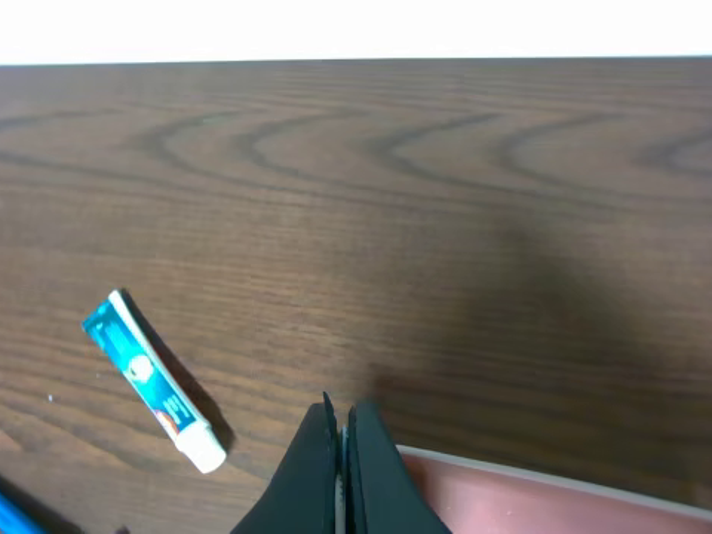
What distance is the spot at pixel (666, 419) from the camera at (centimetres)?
27.0 centimetres
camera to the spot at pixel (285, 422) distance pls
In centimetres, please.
28.9 centimetres
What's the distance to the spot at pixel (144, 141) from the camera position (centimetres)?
40.6 centimetres
